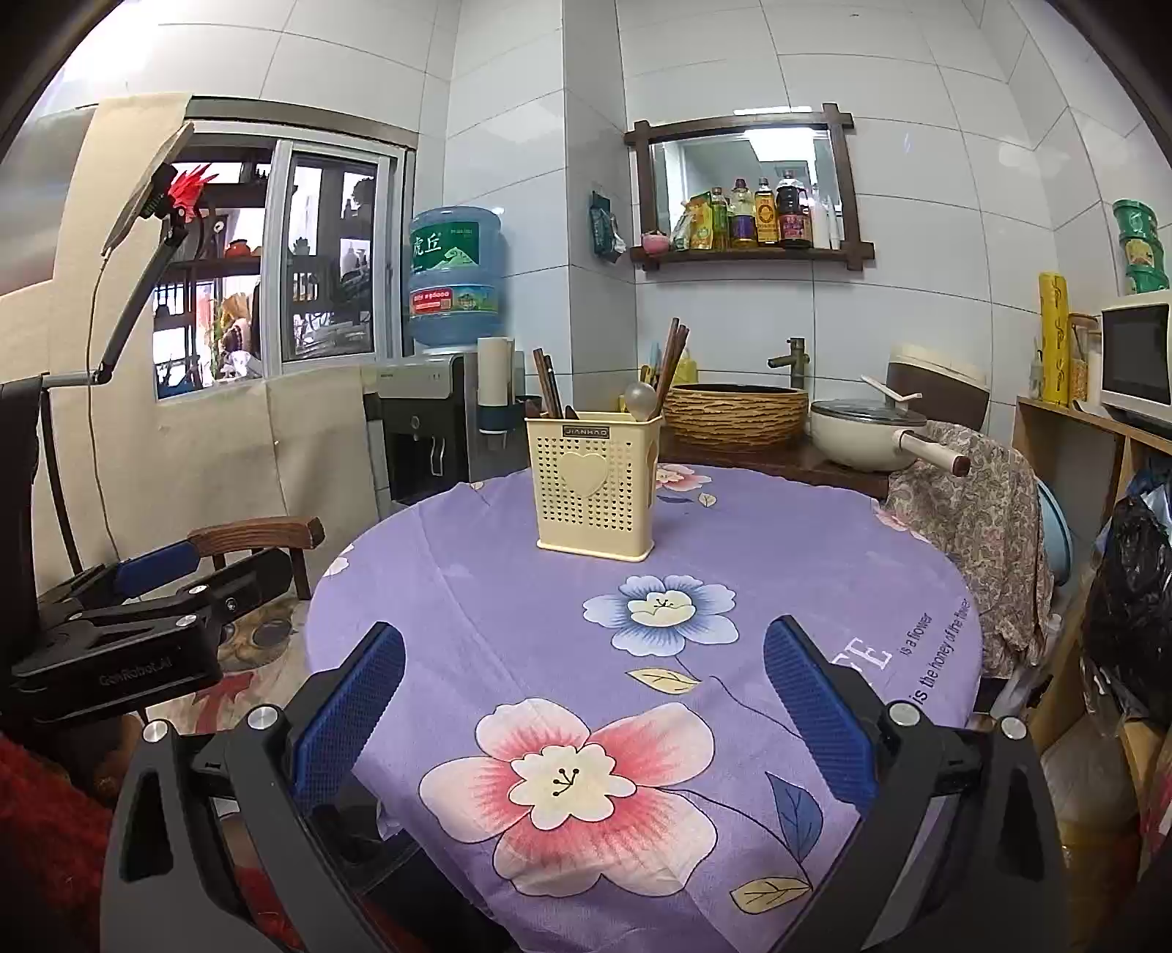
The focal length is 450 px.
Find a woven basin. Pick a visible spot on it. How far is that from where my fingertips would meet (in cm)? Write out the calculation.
Where the fingertips would meet: at (589, 618), depth: about 12.9 cm
Woven basin: at (705, 415), depth: about 98.7 cm
Forward = object depth - fingertip depth = 98.7 - 12.9 = 85.8 cm
Right of the fingertips: about 27.1 cm
Down from the fingertips: about -21.5 cm
Straight-line distance = sqrt(forward^2 + right^2 + down^2) = sqrt(85.8^2 + 27.1^2 + (-21.5)^2) = 92.5 cm
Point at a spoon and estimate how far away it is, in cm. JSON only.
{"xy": [641, 395], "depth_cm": 47.9}
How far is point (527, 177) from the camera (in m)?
1.058
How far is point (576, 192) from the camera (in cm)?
105.4
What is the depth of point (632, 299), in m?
1.406
